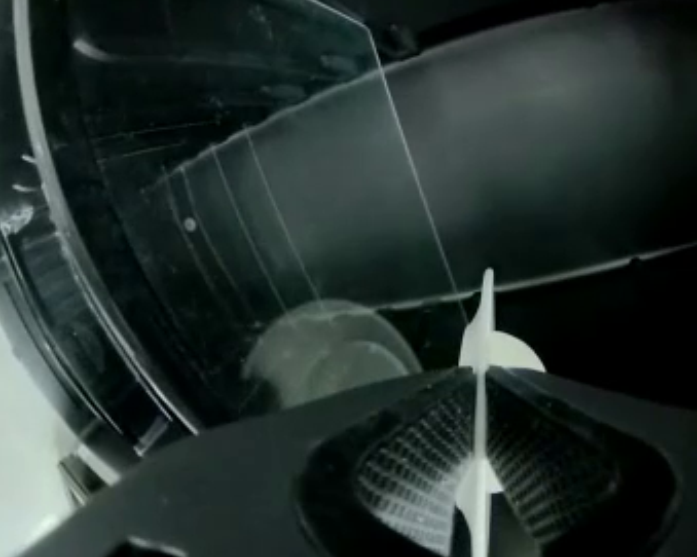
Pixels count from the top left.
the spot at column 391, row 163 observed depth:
30.9 centimeters
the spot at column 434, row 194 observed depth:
30.5 centimeters
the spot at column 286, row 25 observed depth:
15.6 centimeters
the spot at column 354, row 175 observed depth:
33.4 centimeters
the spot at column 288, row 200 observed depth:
38.9 centimeters
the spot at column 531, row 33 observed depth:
18.4 centimeters
